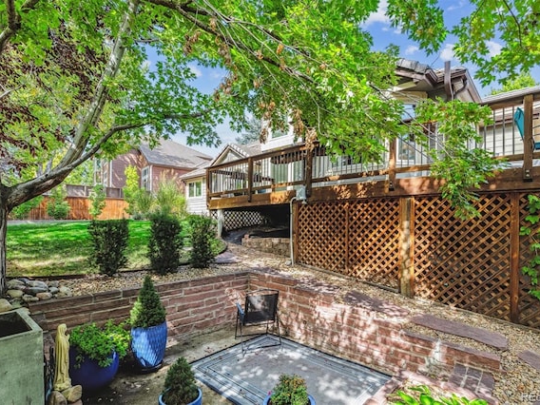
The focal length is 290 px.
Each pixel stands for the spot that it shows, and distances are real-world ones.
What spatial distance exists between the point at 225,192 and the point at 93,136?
18.9 ft

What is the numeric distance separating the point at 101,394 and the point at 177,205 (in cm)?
993

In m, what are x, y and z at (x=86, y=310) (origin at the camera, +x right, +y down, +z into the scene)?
(-2.62, 1.55, 4.20)

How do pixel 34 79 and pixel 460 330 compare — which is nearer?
pixel 460 330

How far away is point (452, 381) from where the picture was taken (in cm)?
301

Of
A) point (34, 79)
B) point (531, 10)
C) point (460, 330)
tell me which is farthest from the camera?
point (34, 79)

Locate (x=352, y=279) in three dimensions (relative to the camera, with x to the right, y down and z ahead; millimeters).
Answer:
(1750, 1621, 6027)

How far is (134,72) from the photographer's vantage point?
528 centimetres

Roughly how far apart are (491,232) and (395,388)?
10.4 ft

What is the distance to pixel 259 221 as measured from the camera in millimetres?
12364

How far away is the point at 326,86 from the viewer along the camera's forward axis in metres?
2.72

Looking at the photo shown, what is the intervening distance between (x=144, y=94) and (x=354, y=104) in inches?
162

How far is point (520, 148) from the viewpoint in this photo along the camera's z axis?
24.5ft

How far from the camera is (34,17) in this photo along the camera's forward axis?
3020mm

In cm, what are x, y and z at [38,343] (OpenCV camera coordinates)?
(-198, 121, 252)

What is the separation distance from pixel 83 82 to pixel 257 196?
16.2ft

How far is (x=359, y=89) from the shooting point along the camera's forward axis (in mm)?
2680

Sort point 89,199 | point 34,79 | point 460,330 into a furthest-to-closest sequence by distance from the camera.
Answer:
point 89,199
point 34,79
point 460,330

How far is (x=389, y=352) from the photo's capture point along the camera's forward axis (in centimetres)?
402

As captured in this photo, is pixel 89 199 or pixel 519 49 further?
pixel 89 199

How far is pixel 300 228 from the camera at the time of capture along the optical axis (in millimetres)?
7147

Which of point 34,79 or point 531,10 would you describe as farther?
point 34,79

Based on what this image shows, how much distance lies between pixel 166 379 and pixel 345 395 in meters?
2.14
